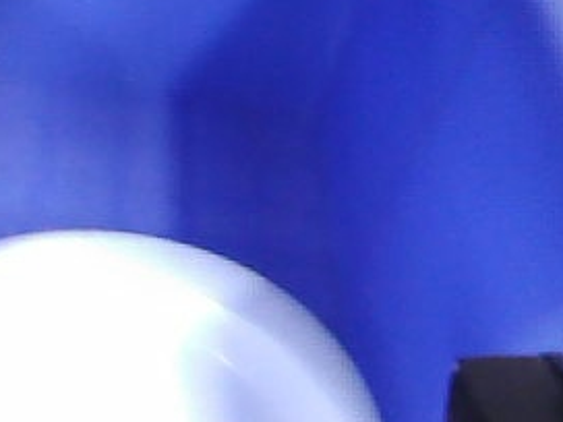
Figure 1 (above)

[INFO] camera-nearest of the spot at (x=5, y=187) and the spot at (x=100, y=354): The spot at (x=100, y=354)
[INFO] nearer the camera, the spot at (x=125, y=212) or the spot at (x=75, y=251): The spot at (x=75, y=251)
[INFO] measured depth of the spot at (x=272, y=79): 46.9 cm
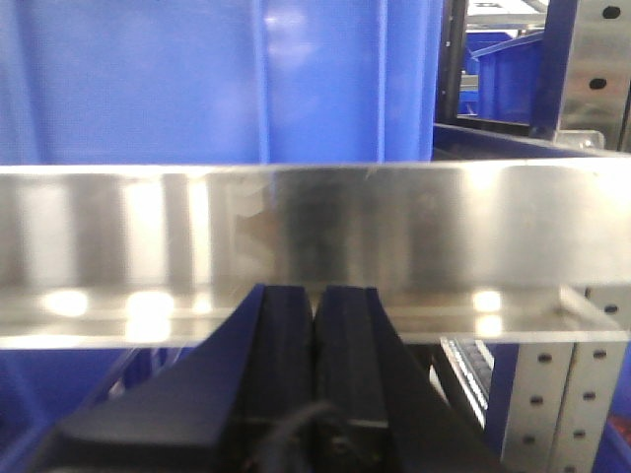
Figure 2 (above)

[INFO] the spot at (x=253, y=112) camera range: 23.8 cm
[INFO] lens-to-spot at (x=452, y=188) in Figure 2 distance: 23.5 cm
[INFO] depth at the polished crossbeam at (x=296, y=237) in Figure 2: 24.5 cm
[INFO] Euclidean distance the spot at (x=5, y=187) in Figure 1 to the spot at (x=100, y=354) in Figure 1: 9.9 cm
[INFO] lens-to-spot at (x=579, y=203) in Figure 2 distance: 24.0 cm
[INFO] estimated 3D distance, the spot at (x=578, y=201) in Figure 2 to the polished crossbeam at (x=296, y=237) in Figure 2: 14.0 cm
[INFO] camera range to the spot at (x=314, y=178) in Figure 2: 23.4 cm
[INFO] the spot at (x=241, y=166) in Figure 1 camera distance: 45.5 cm
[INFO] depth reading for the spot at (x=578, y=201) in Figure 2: 24.0 cm
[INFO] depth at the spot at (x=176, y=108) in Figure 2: 24.0 cm
